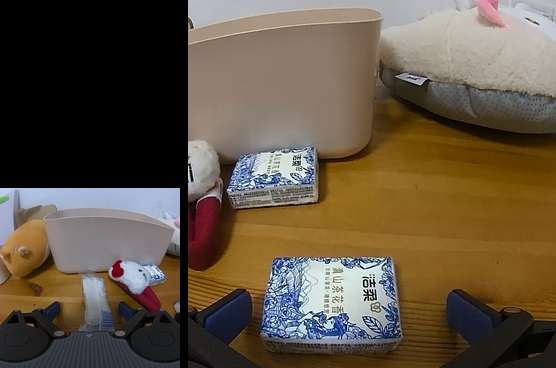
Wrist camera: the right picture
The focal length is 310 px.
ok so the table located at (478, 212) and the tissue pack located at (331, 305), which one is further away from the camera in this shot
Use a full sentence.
In this photo, of the table located at (478, 212) and the tissue pack located at (331, 305), the more distant one is the table.
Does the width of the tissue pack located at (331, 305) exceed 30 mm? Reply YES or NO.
YES
